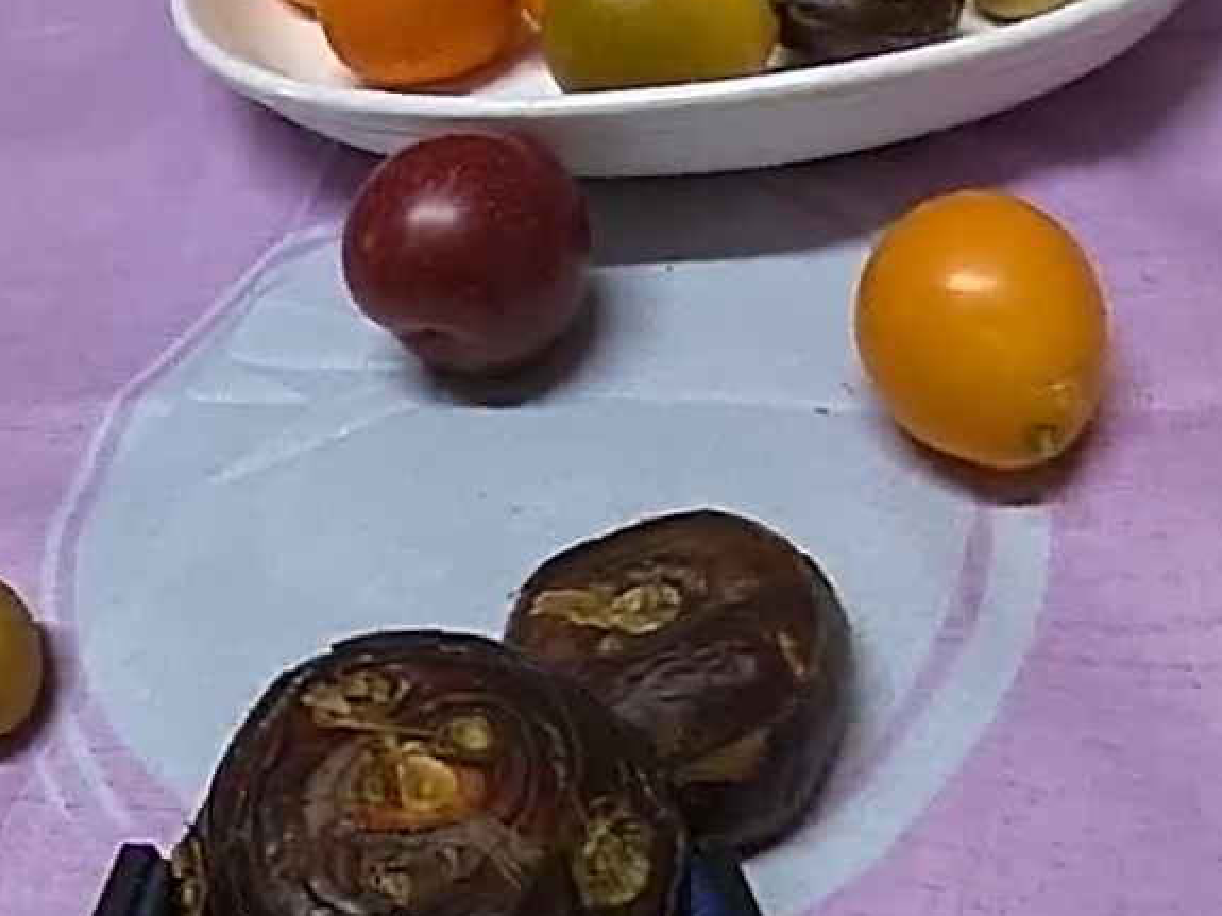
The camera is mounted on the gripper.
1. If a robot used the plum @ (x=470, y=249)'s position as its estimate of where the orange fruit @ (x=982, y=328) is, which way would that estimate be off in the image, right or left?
Left.
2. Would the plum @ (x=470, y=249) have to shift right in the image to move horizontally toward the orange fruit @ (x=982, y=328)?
Yes.
